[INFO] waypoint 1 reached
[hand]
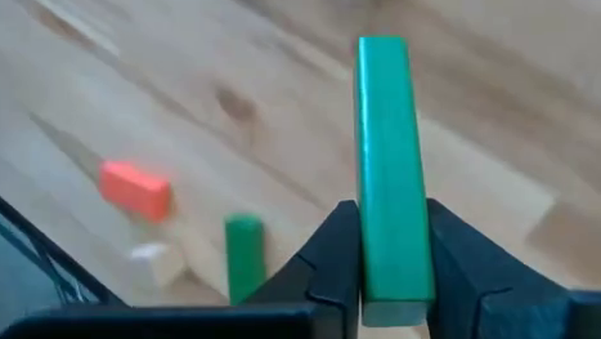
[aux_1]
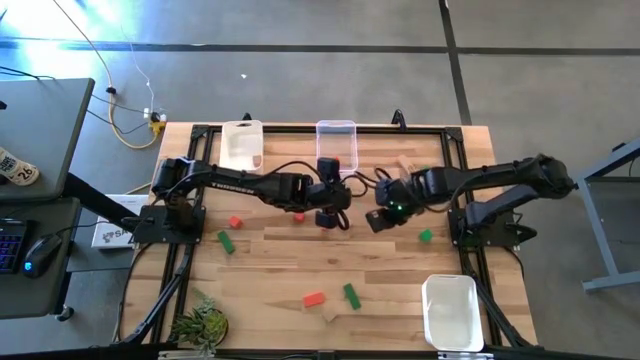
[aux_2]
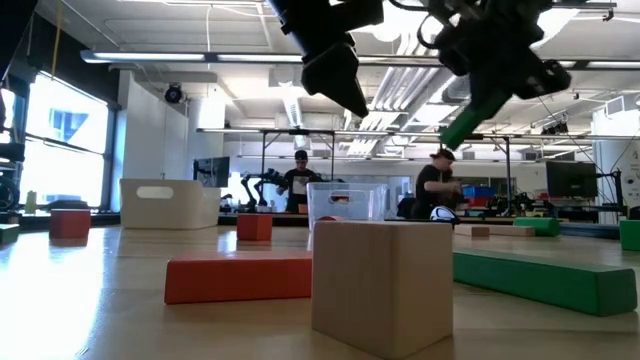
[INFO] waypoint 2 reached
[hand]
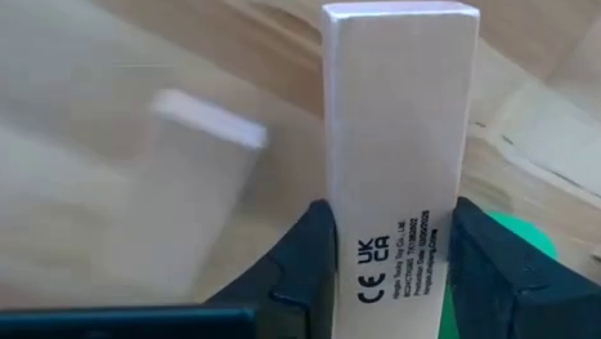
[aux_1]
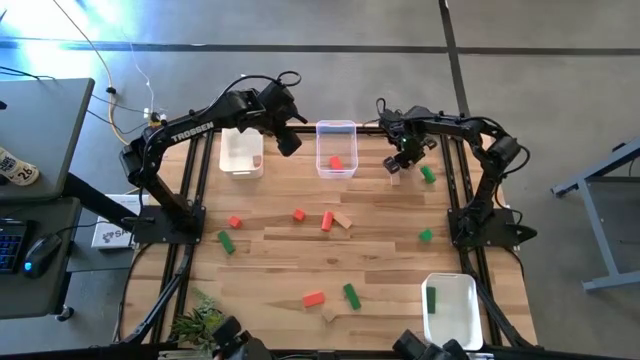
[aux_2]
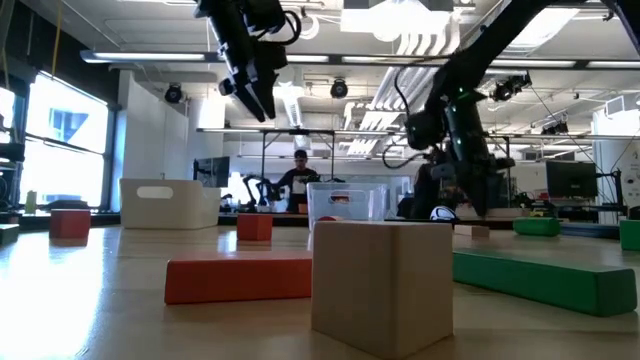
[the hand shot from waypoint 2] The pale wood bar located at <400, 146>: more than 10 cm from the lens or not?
No.
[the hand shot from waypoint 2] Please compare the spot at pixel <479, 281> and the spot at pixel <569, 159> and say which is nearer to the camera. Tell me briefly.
Going with the spot at pixel <479, 281>.
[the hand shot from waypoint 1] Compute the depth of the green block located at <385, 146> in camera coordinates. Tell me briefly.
The depth is 9.5 cm.
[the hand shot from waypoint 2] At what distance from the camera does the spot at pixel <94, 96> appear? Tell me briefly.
The spot at pixel <94, 96> sits about 12.8 cm away.
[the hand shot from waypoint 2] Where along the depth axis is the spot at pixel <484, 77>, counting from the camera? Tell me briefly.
The spot at pixel <484, 77> sits about 13.3 cm away.
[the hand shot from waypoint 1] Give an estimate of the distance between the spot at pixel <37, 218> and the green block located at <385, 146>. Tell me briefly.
Around 47.0 cm.
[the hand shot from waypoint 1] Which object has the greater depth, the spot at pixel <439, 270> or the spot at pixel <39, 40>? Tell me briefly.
The spot at pixel <39, 40> is further away.
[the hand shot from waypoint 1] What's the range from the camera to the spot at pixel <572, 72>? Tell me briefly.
It's 19.4 cm away.
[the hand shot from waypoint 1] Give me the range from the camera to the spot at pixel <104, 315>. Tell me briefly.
Somewhere near 3.8 cm.
